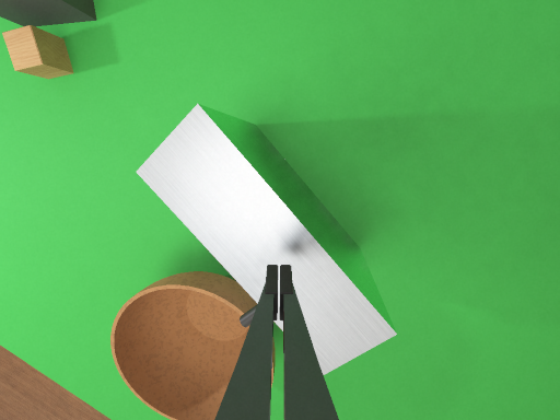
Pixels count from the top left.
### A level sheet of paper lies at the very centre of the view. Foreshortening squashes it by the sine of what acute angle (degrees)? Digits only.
74

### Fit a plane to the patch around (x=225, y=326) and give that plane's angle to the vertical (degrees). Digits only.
90

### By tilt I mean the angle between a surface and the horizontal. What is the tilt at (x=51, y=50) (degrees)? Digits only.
90

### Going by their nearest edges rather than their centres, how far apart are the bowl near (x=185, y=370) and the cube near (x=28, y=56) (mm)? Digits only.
252

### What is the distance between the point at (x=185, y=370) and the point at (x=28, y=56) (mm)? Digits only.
397

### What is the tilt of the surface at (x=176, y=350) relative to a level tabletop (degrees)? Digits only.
56

